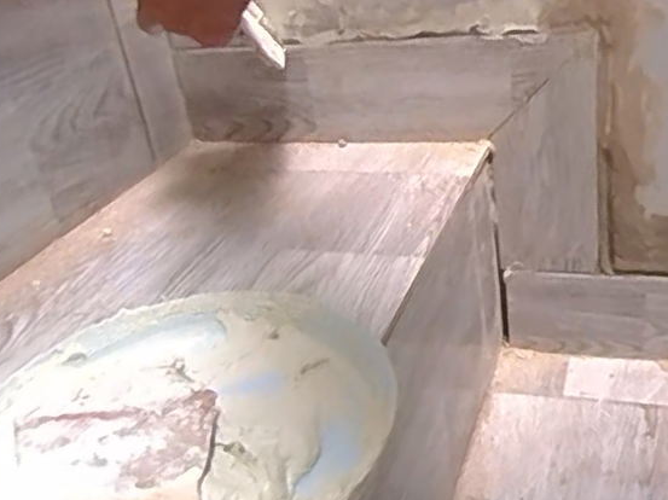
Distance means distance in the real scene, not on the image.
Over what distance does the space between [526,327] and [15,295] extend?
0.403m

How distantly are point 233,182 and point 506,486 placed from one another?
30.8cm

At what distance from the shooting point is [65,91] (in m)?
0.547

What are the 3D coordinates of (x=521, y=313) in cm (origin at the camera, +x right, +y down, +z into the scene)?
(16.4, 5.5, 64.7)

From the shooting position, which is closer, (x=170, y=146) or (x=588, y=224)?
(x=588, y=224)

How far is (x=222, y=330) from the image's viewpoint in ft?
1.300

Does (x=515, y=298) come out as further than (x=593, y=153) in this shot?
Yes

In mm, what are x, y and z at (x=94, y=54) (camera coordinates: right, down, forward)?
(-168, -137, 569)

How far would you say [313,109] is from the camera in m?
0.627

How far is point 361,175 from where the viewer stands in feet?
1.857

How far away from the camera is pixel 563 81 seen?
21.37 inches

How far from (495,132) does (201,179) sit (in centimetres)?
23.1

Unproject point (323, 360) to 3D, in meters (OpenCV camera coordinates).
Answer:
(-0.005, 0.053, 0.358)

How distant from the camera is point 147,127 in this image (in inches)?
24.54

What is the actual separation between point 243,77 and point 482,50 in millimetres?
199

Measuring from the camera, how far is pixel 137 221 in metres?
0.548

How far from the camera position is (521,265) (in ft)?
2.067

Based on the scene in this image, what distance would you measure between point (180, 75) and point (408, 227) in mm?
276

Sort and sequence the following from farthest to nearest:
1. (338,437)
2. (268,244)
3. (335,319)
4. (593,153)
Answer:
(593,153) > (268,244) > (335,319) > (338,437)

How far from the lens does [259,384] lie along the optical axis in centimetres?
35.2

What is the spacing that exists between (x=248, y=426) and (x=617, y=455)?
1.120 ft

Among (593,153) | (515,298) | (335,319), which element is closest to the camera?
(335,319)

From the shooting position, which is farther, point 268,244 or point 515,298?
point 515,298
